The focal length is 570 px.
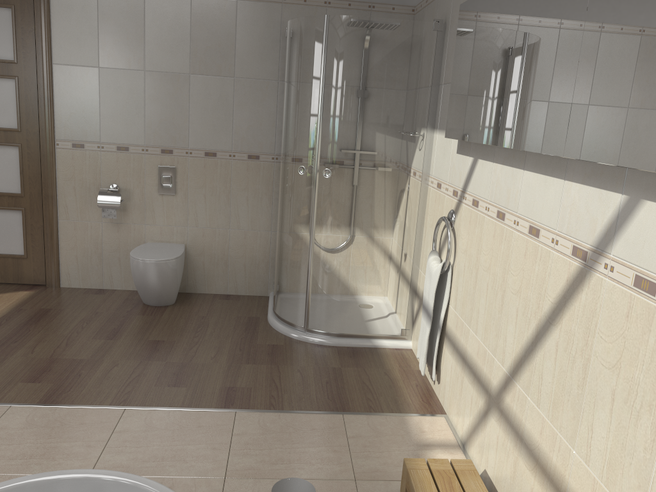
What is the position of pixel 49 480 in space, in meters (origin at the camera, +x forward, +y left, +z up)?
(2.06, 1.01, -0.85)

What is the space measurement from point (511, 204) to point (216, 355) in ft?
6.19

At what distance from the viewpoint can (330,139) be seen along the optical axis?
128 inches

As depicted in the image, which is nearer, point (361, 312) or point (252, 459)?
point (252, 459)

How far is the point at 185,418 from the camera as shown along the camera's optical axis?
255 cm

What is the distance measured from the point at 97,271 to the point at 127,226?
0.41 meters

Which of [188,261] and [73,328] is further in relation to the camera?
[188,261]

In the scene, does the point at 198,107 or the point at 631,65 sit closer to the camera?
the point at 631,65

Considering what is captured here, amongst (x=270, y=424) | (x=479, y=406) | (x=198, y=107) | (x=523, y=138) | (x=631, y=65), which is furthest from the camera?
(x=198, y=107)

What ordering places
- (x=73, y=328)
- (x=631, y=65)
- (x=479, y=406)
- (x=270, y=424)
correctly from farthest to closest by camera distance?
(x=73, y=328) → (x=270, y=424) → (x=479, y=406) → (x=631, y=65)

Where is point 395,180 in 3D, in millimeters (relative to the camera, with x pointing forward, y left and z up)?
(3286, -391, 376)

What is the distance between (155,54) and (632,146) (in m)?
3.36

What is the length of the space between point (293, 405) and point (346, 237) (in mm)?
1060

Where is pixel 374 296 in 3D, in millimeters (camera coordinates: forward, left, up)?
(3440, -281, -308)

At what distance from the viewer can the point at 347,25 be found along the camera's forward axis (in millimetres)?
3089

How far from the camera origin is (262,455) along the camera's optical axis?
2.32m

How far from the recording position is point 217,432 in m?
2.46

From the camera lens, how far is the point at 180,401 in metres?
2.69

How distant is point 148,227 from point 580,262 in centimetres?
322

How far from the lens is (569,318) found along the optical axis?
64.9 inches

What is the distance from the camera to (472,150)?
101 inches

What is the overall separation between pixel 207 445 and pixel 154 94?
2.53 metres

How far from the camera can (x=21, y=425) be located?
241cm
